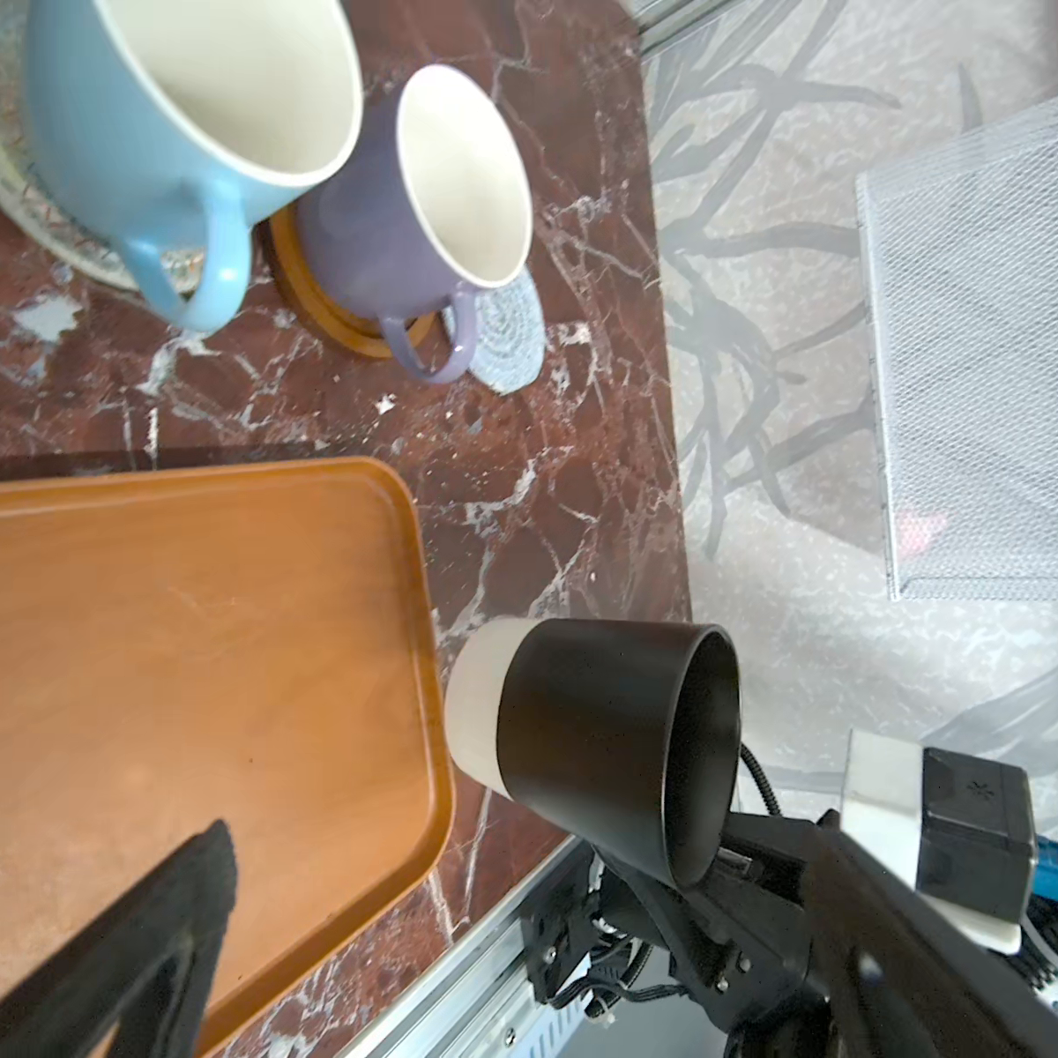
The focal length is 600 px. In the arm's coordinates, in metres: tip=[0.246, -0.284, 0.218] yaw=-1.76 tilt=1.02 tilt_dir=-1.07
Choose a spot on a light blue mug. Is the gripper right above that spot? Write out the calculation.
Light blue mug: pixel (199, 137)
Where the gripper would land: (74, 715)
Error right in the image ≈ -0.012 m, ignoring height (the point only appears right of the landing spot because of the viewpoint)
Error up in the image ≈ 0.158 m
Image right, in the arm's axes = (cos(yaw), sin(yaw)) = (cos(-1.76), sin(-1.76)) = (-0.188, -0.982)
Image up, in the arm's axes = (-sin(yaw), cos(yaw)) = (0.982, -0.188)
Move = error right × image right + error up × image up = -0.012 × (-0.188, -0.982) + 0.158 × (0.982, -0.188) = (0.157, -0.018) m
Goal = tip + move = (0.246, -0.284) + (0.157, -0.018) = (0.403, -0.302) m
Distance to move = √(0.157² + (-0.018)²) = 0.158 m
Lined up (within 0.02 m)? 0.158 ≥ 0.02, so no
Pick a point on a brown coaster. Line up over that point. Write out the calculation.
Brown coaster: pixel (353, 332)
Where the gripper would land: (74, 715)
Error right in the image ≈ 0.110 m
Error up in the image ≈ 0.172 m
Image right, in the arm's axes = (cos(yaw), sin(yaw)) = (cos(-1.76), sin(-1.76)) = (-0.188, -0.982)
Image up, in the arm's axes = (-sin(yaw), cos(yaw)) = (0.982, -0.188)
Move = error right × image right + error up × image up = 0.110 × (-0.188, -0.982) + 0.172 × (0.982, -0.188) = (0.148, -0.140) m
Goal = tip + move = (0.246, -0.284) + (0.148, -0.140) = (0.394, -0.424) m
Distance to move = √(0.148² + (-0.140)²) = 0.204 m
Lined up before moving (within 0.02 m)? 0.204 ≥ 0.02, so no
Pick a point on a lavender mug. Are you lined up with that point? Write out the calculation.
Lavender mug: pixel (417, 226)
Where the gripper would land: (74, 715)
Error right in the image ≈ 0.083 m
Error up in the image ≈ 0.185 m
Image right, in the arm's axes = (cos(yaw), sin(yaw)) = (cos(-1.76), sin(-1.76)) = (-0.188, -0.982)
Image up, in the arm's axes = (-sin(yaw), cos(yaw)) = (0.982, -0.188)
Move = error right × image right + error up × image up = 0.083 × (-0.188, -0.982) + 0.185 × (0.982, -0.188) = (0.166, -0.116) m
Goal = tip + move = (0.246, -0.284) + (0.166, -0.116) = (0.412, -0.400) m
Distance to move = √(0.166² + (-0.116)²) = 0.203 m
Lined up (within 0.02 m)? 0.203 ≥ 0.02, so no
